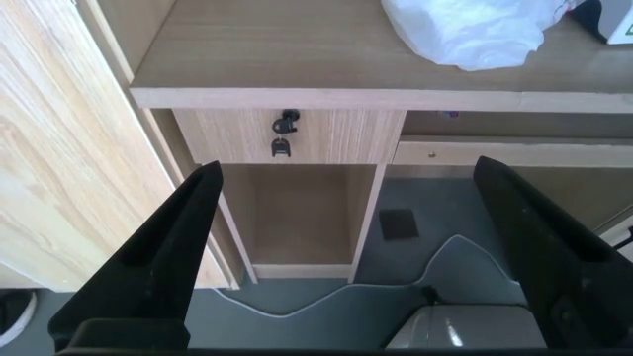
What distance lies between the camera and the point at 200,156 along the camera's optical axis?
470 millimetres

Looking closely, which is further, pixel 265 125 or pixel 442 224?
pixel 442 224

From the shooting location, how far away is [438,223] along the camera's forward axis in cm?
106.0

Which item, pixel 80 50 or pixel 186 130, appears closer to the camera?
pixel 80 50

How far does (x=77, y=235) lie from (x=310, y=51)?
55.2cm

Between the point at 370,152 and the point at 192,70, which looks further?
the point at 370,152

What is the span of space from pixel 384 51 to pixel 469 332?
0.548 m

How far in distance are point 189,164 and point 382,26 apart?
358mm

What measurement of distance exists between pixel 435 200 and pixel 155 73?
971 mm

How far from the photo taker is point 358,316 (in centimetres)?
89.4

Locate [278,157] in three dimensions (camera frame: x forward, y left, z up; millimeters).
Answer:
(471, 53, 42)

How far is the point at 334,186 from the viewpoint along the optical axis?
99.7 centimetres

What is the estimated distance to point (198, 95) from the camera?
1.209ft

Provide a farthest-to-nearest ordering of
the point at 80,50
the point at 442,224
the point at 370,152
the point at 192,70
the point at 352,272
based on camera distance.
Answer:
the point at 442,224 > the point at 352,272 > the point at 370,152 > the point at 192,70 > the point at 80,50

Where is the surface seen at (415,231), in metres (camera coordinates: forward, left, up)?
(1.041, -0.325, -0.145)

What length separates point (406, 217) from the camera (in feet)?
3.520

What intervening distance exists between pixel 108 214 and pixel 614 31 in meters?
0.802

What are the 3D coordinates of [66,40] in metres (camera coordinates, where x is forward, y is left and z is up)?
(0.318, 0.245, 0.146)

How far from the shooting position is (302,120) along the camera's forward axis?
0.414m

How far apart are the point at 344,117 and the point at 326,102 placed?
0.150ft

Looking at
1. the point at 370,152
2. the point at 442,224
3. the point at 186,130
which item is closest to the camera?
the point at 186,130

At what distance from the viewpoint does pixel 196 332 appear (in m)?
0.870

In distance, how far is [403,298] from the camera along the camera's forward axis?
92.2 centimetres
